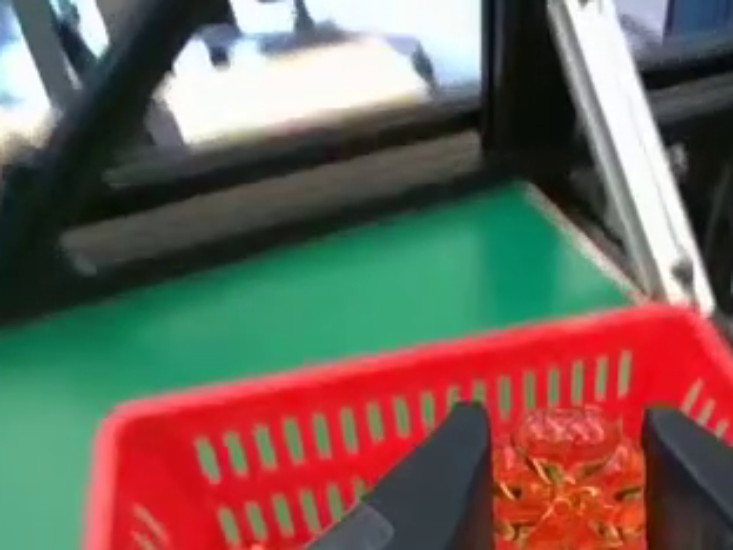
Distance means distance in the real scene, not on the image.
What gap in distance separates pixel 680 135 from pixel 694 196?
0.049 meters

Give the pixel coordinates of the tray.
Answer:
[304,447]

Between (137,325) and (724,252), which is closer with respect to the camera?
(137,325)

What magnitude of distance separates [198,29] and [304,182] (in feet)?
0.231

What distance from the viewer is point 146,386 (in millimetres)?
251

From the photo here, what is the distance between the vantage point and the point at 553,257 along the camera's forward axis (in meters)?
0.289

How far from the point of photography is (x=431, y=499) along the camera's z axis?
7.5 centimetres

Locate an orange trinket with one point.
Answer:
(565, 499)

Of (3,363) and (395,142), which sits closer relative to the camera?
(3,363)

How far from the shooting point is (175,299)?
28.5 cm

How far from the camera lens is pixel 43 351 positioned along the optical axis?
268 mm

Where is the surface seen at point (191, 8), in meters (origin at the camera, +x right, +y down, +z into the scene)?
(-0.056, -0.087, 0.266)

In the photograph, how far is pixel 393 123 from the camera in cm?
33.5

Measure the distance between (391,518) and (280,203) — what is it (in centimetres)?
24.2

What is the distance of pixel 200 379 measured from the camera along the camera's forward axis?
25.0 cm

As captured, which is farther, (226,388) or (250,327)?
(250,327)

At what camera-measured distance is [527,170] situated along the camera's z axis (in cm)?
32.5

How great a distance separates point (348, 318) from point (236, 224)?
0.202 ft

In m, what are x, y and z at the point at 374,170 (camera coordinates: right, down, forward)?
(0.004, -0.043, 0.319)
